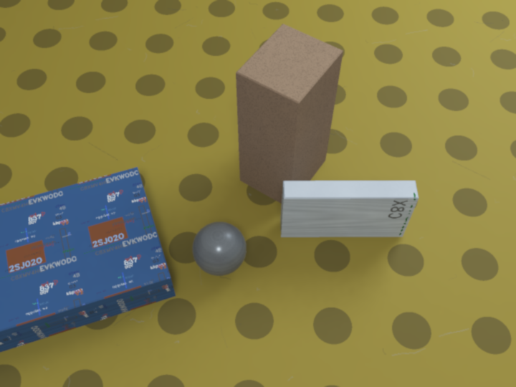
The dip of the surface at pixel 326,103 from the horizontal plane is 90°.
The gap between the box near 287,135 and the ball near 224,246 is 5.0cm.
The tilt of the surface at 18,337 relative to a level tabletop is 90°.
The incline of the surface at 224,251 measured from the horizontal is 38°.
